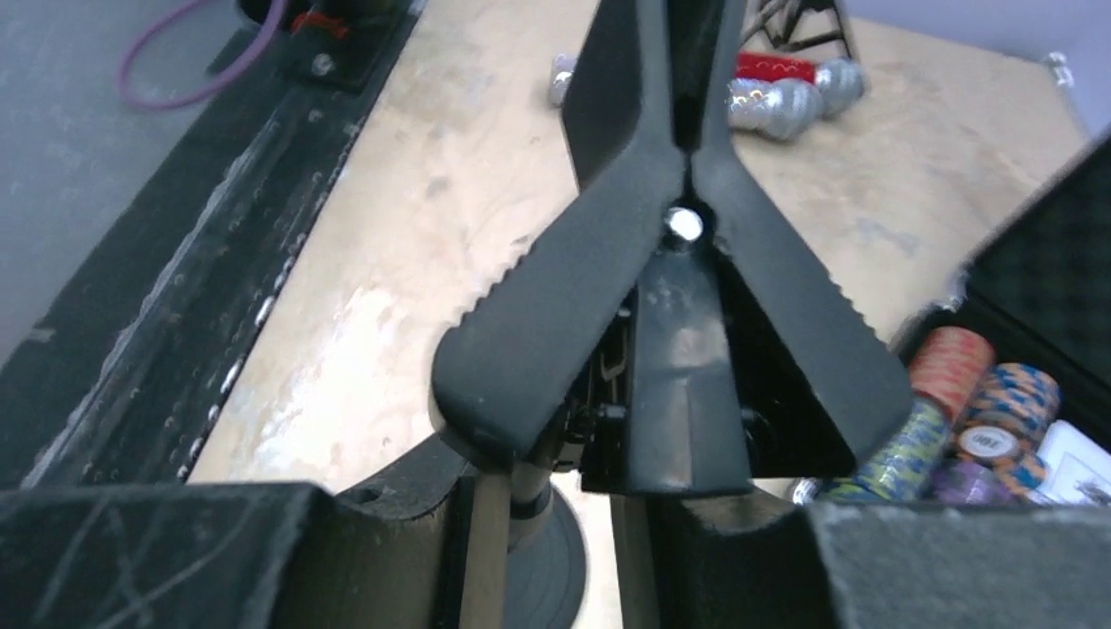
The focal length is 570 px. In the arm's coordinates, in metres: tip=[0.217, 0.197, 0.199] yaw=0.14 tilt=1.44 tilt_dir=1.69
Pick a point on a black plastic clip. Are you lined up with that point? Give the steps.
Black plastic clip: pixel (683, 329)
Going straight down, the gripper lands at: (558, 422)
Offset right in the image ≈ 0.004 m
Offset up in the image ≈ -0.025 m, after correcting for the viewing angle (in raw pixels, the point is above the landing spot)
Image right, in the arm's axes = (cos(yaw), sin(yaw)) = (cos(0.14), sin(0.14)) = (0.990, 0.140)
Image up, in the arm's axes = (-sin(yaw), cos(yaw)) = (-0.140, 0.990)
Move = offset right × image right + offset up × image up = 0.004 × (0.990, 0.140) + (-0.025) × (-0.140, 0.990) = (0.007, -0.024) m
Goal = tip + move = (0.217, 0.197) + (0.007, -0.024) = (0.224, 0.173) m
Distance to move = √(0.007² + (-0.024)²) = 0.025 m
Lined up (within 0.02 m)? 0.025 ≥ 0.02, so no
